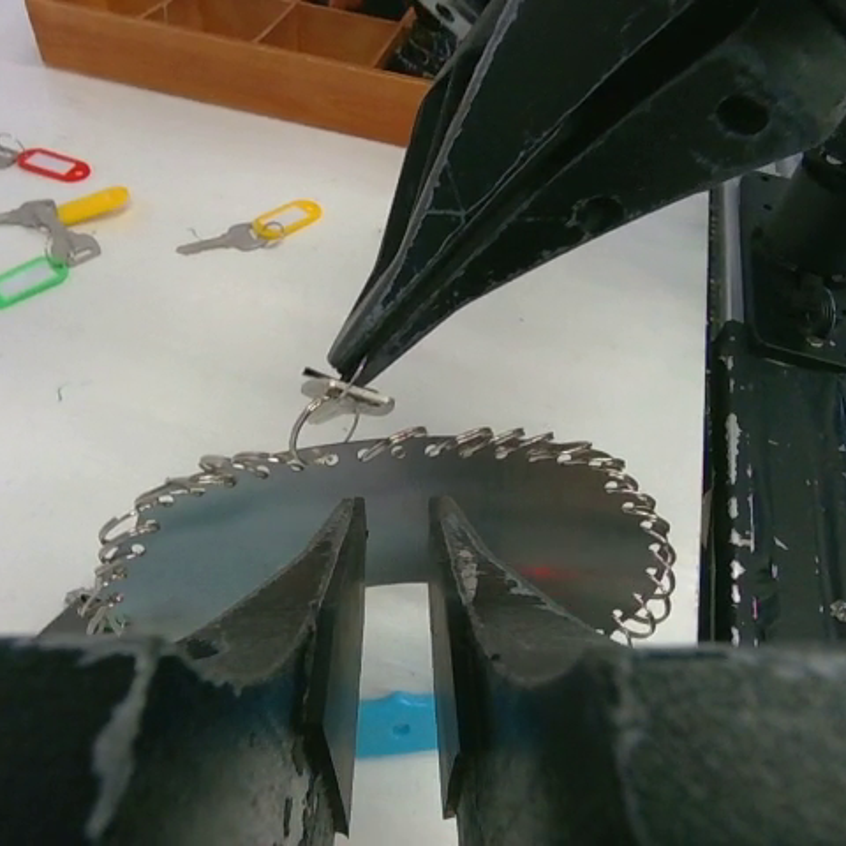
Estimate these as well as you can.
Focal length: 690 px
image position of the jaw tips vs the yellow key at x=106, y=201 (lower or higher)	lower
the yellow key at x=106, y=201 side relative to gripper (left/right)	left
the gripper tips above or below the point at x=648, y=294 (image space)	below
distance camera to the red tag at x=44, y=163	17.2 in
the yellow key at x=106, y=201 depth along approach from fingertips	11.1 in
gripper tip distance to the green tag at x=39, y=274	12.3 in
